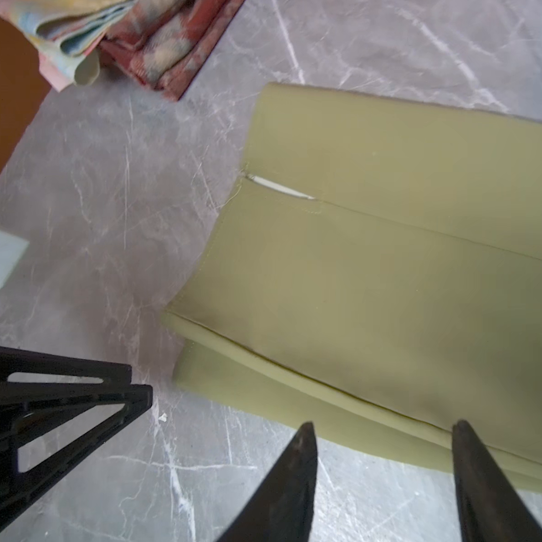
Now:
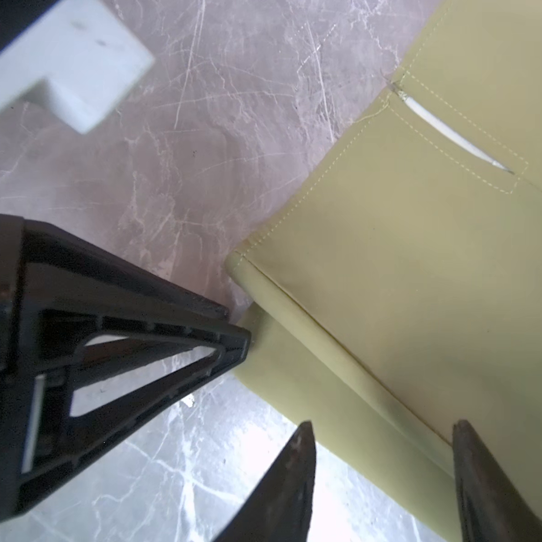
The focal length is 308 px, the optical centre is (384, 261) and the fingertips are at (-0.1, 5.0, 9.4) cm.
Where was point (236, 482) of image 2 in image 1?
[201, 457]
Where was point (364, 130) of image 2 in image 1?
[231, 206]
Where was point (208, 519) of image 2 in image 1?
[188, 486]
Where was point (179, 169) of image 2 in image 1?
[131, 275]
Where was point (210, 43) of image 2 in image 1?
[136, 187]
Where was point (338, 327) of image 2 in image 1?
[239, 336]
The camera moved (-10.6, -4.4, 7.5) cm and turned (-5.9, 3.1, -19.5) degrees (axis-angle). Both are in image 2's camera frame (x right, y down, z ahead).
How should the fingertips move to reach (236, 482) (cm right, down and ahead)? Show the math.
Match in image 1: (201, 457)
Lens distortion: small
Corrected for the turn = (201, 457) rotated by (5.9, -3.1, 19.5) degrees = (137, 350)
Disparity in y = 350 - 482 = -132 px
Pixels from centre = 350 - 261 = 89 px
Depth = (focal length * move down - pixels from centre * move ahead) / disparity = (308 * (-4.4) - 89 * 7.5) / (-132) = (-1355.2 - 667.5) / (-132) = -2022.7 / (-132) = 15.3 cm
Right of the camera ≈ -7.4 cm
Down from the camera ≈ 10.3 cm
Offset = (right, down, depth) - fingertips = (-7.4, 10.3, 15.3) - (-0.1, 5.0, 9.4) = (-7.3, 5.3, 5.9) cm
Would closing now pinch that exact spot? no
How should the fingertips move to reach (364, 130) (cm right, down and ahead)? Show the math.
Match in image 1: (231, 206)
Lens distortion: small
Corrected for the turn = (231, 206) rotated by (5.9, -3.1, 19.5) degrees = (239, 117)
Disparity in x = 239 - 364 = -125 px
Pixels from centre = 239 - 384 = -145 px
Depth = (focal length * move right - pixels from centre * move ahead) / disparity = (308 * (-10.6) - (-145) * 7.5) / (-125) = (-3264.8 - (-1087.5)) / (-125) = -2177.3 / (-125) = 17.4 cm
Right of the camera ≈ -1.1 cm
Down from the camera ≈ -6.9 cm
Offset = (right, down, depth) - fingertips = (-1.1, -6.9, 17.4) - (-0.1, 5.0, 9.4) = (-1.0, -11.9, 8.0) cm
Would closing now pinch that exact spot? no
